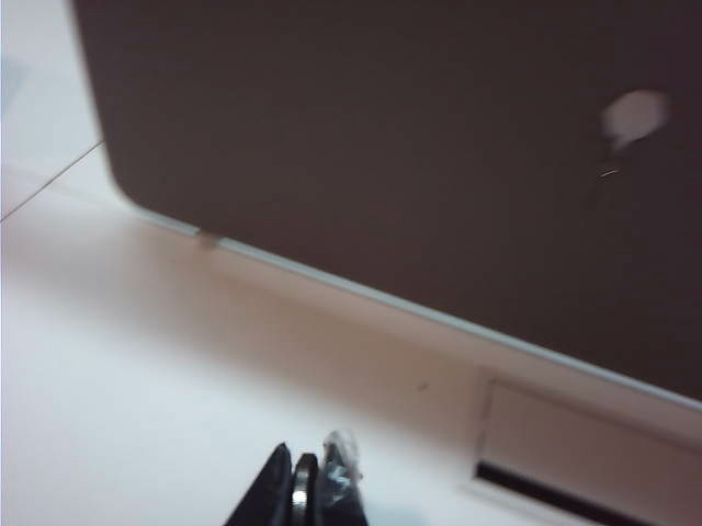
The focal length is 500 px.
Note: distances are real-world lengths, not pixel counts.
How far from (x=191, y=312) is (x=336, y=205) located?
178 mm

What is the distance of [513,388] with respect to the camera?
46.4cm

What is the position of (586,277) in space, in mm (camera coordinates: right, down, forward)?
(178, 13, 389)

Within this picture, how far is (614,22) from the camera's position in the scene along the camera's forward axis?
27.1 centimetres

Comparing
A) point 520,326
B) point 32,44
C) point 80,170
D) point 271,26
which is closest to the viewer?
point 271,26

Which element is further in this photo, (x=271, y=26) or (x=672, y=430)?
(x=672, y=430)

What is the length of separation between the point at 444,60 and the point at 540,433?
0.32 metres

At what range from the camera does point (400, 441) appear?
0.42 m

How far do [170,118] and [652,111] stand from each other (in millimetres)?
353

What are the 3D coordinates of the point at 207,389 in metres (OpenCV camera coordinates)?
(-0.127, 0.109, 0.425)

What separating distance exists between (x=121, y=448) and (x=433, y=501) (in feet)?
0.80

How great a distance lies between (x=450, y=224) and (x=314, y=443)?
0.21 m

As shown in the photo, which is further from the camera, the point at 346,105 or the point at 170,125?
the point at 170,125

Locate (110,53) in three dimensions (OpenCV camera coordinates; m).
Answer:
(-0.194, -0.164, 0.394)

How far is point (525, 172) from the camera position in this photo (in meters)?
0.35

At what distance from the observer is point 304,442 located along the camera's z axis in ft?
1.33

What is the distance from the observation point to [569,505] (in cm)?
39.7

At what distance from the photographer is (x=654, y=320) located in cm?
39.7

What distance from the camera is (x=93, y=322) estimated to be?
454 millimetres

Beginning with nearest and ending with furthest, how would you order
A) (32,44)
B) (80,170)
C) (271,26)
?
(271,26)
(80,170)
(32,44)

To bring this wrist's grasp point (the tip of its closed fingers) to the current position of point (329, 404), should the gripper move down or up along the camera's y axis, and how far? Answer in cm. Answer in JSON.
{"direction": "down", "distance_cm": 8.7}

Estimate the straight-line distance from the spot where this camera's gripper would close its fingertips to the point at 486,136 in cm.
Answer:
28.7

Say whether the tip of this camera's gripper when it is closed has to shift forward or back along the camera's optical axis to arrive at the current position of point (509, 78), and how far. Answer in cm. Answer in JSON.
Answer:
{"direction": "forward", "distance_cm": 21.2}

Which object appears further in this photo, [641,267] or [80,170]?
[80,170]

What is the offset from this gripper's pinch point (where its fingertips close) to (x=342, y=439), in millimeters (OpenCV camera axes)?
(-3, 110, 314)

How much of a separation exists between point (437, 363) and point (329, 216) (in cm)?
17.3

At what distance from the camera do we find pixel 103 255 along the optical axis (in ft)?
1.67
